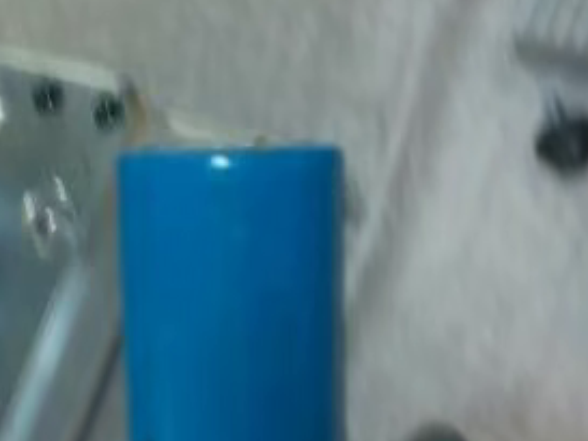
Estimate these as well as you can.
> 16 cm: is pixel (61, 162) farther than that from the camera?
yep
> Is pixel (412, 50) more distant from the camera than 30 cm?
yep
> Depth of pixel (345, 35) from the viewer in centimeters?
43.3 cm
> Roughly how far is pixel (412, 50) from pixel (365, 427) in the actual scene in centimeters?
12.1 cm
> quick q: pixel (186, 84) under 100 cm from the cam?
yep
> Find the depth of pixel (578, 390). Give it in centimeters.
38.1 cm
> Give the 3D distance separating pixel (186, 84) and pixel (578, 390). Give it in centimeters.
16.0 cm
> So is pixel (365, 427) further from the camera than 100 cm, would you say?
nope
